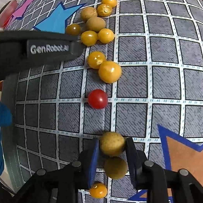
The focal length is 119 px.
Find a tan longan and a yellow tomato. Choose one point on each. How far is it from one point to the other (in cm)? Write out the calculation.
Tan longan: at (112, 143), depth ≈ 10.8 cm
Yellow tomato: at (98, 190), depth ≈ 11.8 cm
Offset in the image plane ≈ 6.6 cm
Depth offset = 11.8 − 10.8 = 1.0 cm
Total distance = √(offset in the image plane² + depth offset²) = √(6.6² + 1.0²) = 6.7 cm
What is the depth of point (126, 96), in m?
0.126
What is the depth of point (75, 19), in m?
0.145
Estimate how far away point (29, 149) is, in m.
0.161
